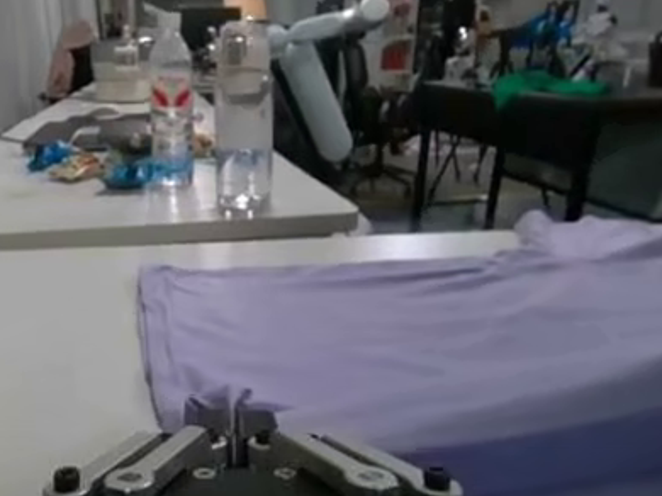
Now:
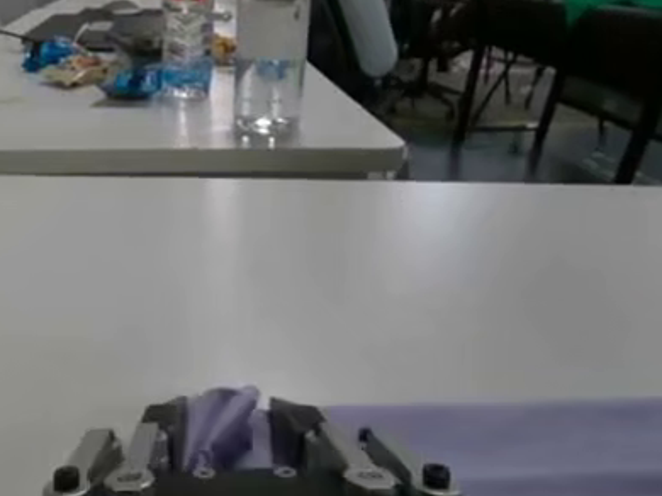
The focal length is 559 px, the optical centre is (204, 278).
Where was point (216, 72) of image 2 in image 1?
[197, 163]
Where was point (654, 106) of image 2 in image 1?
[582, 174]
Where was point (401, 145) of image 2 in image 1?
[356, 210]
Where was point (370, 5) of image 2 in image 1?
[324, 102]
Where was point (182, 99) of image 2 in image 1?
[170, 186]
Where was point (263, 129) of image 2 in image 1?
[242, 205]
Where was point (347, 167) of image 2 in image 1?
[313, 230]
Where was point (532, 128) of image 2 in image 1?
[483, 200]
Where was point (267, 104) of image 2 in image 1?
[244, 185]
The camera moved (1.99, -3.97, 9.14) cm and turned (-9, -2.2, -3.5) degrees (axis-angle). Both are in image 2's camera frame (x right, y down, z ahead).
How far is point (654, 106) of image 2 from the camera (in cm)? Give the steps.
In image 1: (582, 174)
Lens distortion: too large to triangulate
Estimated depth: about 179.4 cm
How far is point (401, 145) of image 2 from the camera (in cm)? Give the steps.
In image 1: (356, 210)
Lens distortion: small
Without the rotation = (356, 210) rotated by (9, 2.2, 3.5) degrees = (391, 128)
Disparity in y = 128 - 145 = -17 px
Pixels from centre = 128 - 278 = -150 px
Depth = (focal length * move down - pixels from centre * move ahead) / disparity = (559 * (-3.97) - (-150) * 9.14) / (-17) = (-2219.23 - (-1371)) / (-17) = -848.23 / (-17) = 49.9 cm
